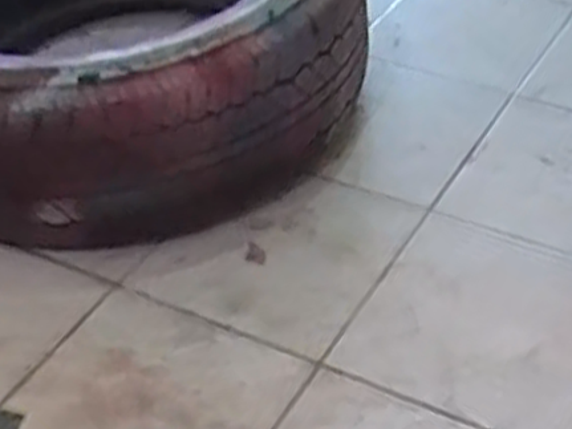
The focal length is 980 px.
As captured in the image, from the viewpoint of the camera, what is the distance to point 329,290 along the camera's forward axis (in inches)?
47.32

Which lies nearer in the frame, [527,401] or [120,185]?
[527,401]

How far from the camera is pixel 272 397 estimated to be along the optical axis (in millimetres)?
1097

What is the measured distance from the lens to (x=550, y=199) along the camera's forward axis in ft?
4.164

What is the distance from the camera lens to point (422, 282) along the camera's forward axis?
3.913ft

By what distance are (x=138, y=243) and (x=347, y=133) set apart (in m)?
0.341

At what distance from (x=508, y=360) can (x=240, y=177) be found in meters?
0.404

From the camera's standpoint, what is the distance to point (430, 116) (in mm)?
1450

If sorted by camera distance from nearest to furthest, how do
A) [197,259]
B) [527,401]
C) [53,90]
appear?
[527,401] < [53,90] < [197,259]

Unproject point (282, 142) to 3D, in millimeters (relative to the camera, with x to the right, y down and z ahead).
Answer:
(-4, -90, 1249)

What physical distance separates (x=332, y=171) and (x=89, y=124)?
0.392 metres

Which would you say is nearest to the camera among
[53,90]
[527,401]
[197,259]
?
[527,401]

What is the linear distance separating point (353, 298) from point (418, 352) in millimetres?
114

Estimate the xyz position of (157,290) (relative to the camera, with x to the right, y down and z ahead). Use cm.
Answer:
(-16.1, 9.5, 125.4)

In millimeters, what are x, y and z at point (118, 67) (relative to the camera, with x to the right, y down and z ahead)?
(-191, -169, 1153)

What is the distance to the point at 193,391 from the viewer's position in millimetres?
1116

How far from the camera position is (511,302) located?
1.145m

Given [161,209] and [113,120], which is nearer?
[113,120]

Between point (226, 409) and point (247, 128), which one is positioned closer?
point (226, 409)

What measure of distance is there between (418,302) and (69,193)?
1.438ft

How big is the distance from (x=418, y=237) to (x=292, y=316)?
0.195 meters

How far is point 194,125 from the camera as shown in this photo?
1.172 m

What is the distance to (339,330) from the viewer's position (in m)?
1.165
